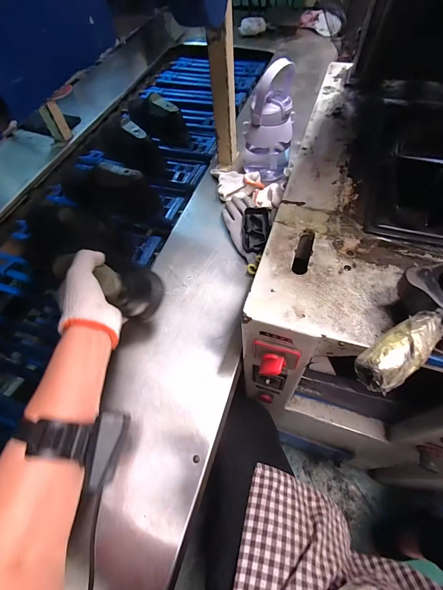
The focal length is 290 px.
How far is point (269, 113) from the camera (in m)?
0.609
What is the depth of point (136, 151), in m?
0.751
